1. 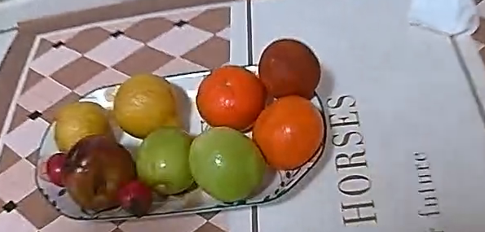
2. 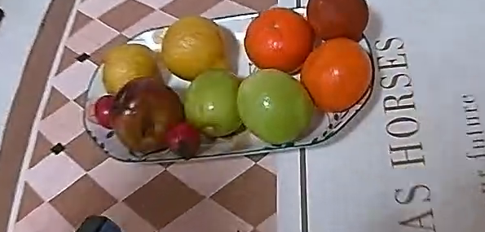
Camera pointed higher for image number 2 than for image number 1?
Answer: No.
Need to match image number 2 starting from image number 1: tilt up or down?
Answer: Down.
